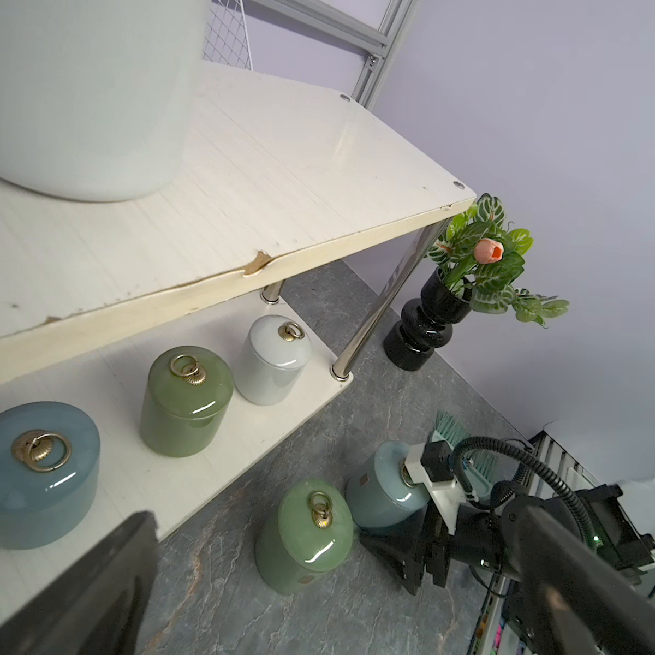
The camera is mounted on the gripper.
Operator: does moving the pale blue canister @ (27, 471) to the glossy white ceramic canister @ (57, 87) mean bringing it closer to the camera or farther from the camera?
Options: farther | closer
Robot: closer
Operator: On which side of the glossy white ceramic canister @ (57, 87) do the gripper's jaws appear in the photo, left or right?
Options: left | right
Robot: right
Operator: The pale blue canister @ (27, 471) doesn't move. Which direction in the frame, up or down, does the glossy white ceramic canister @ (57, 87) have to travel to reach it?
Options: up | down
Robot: down
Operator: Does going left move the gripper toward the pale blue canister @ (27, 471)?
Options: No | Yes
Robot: Yes
